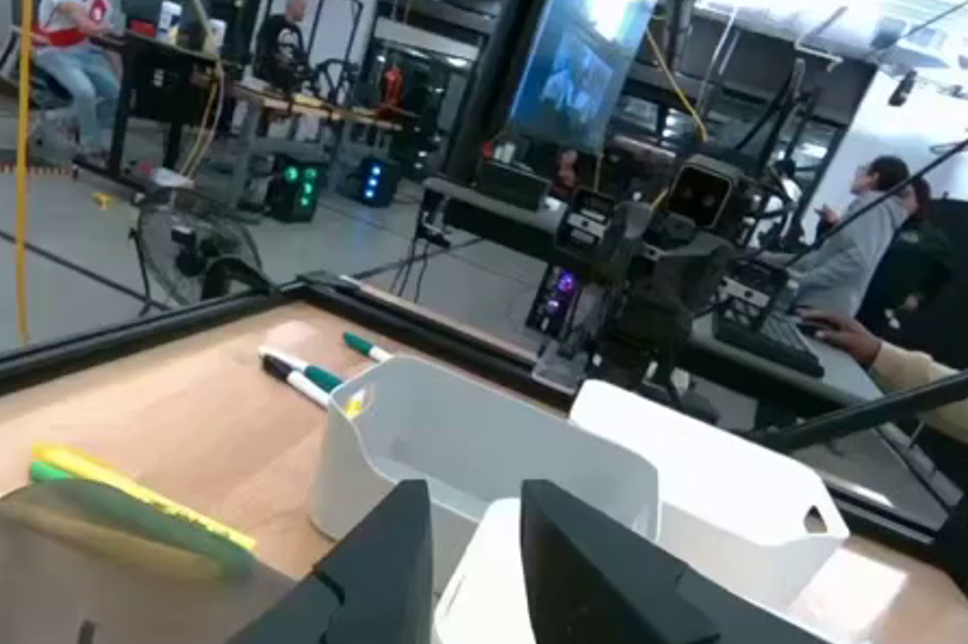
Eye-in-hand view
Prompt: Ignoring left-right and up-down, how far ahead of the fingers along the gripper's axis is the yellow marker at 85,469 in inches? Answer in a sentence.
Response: Ignoring sideways offset, the yellow marker at 85,469 is ahead of the fingertips along the gripper's axis by 9.7 inches.

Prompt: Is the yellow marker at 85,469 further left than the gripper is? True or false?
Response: True.

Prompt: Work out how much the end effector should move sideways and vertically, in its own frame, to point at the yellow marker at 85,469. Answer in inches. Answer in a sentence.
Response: Aligning the claw with the yellow marker at 85,469 in the gripper's frame takes 7.3 inches left and 4.7 inches down.

